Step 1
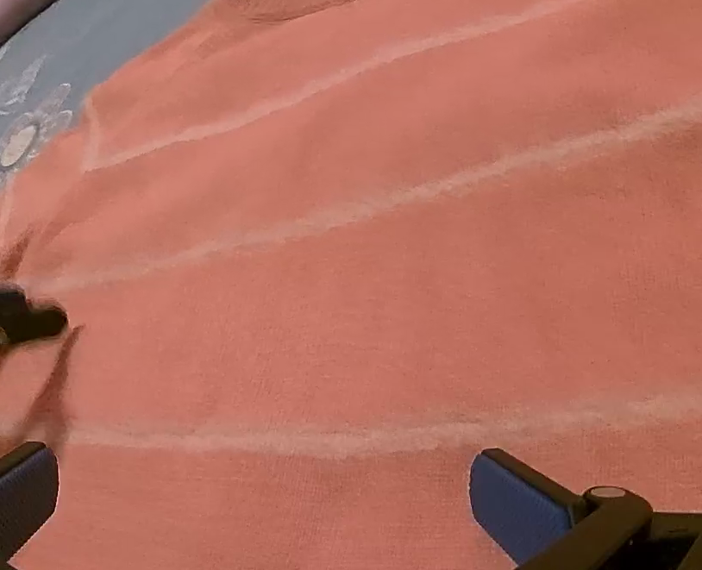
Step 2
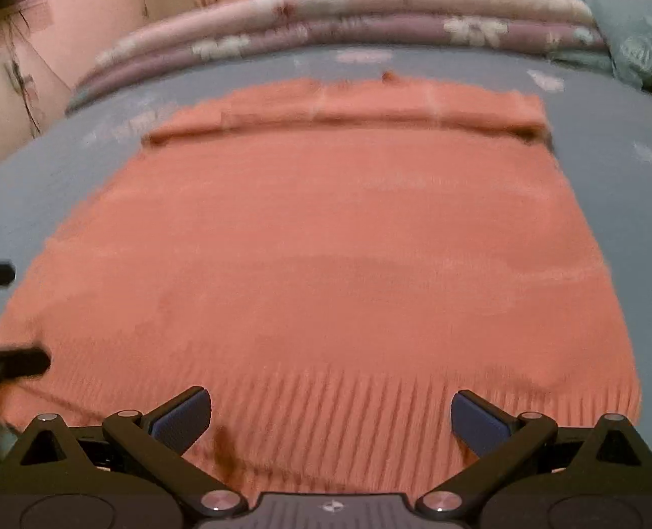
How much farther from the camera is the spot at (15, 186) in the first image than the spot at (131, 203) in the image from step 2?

13.3 centimeters.

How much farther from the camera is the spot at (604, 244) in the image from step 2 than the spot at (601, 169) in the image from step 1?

3.2 centimeters.

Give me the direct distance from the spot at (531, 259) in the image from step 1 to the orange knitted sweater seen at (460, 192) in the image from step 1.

About 4.1 centimeters.

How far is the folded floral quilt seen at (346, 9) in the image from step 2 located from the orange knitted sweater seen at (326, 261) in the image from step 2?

About 92.4 centimeters.

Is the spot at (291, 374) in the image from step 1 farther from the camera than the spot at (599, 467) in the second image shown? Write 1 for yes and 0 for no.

1

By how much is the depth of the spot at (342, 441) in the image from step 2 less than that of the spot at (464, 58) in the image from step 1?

10.8 centimeters.

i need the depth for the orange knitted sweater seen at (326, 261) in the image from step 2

About 22.8 centimeters.

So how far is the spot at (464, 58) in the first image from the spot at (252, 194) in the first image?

About 10.8 centimeters.

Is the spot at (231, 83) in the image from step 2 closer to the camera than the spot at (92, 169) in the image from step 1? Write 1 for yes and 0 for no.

0

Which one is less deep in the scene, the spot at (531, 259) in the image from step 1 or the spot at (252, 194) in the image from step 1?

The spot at (531, 259) in the image from step 1.

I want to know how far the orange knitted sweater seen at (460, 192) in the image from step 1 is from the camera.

About 21.5 centimeters.

